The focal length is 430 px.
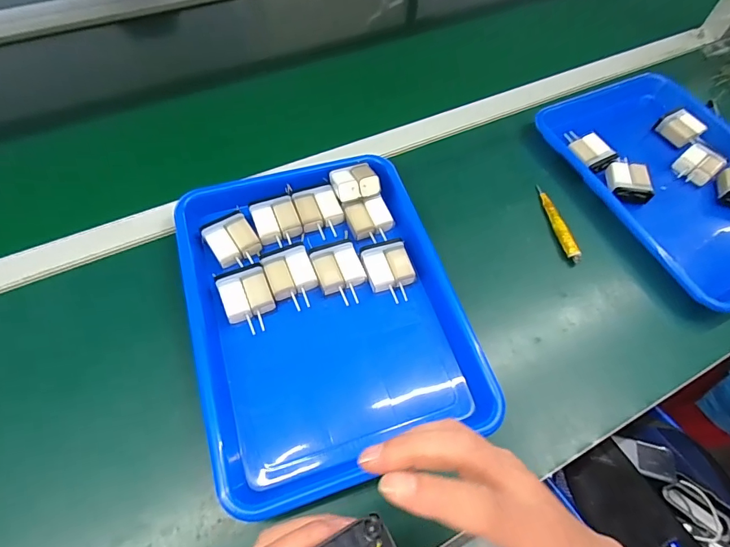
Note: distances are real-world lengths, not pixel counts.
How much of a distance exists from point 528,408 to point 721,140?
0.482 meters

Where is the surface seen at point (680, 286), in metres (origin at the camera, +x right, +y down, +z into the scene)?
(0.356, 0.015, 0.475)

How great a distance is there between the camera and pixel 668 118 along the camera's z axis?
1.936ft

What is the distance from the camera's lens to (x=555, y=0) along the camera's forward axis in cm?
100.0

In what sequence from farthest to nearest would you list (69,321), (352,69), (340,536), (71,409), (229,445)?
(352,69), (69,321), (71,409), (229,445), (340,536)

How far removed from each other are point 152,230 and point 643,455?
0.784 meters

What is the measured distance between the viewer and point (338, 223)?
0.471 m

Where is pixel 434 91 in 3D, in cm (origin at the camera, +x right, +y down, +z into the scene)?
(20.6, -54.1, 126.5)

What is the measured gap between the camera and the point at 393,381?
1.337 feet

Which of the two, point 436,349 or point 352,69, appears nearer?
point 436,349

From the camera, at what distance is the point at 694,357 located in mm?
451

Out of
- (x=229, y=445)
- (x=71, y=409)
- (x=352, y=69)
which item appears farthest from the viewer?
(x=352, y=69)

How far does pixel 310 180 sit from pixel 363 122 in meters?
0.986

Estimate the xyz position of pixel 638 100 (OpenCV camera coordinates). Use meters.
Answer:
(0.413, -0.261, 0.640)

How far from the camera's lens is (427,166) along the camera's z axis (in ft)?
1.887

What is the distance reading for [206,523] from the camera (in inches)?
13.77

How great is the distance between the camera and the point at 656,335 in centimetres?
45.6

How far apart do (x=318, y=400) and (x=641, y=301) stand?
37.6 centimetres

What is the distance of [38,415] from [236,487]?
0.669 feet

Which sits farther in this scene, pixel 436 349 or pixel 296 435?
pixel 436 349

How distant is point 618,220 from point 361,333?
14.12 inches

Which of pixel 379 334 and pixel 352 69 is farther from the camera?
pixel 352 69

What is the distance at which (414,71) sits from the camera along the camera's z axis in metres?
1.245
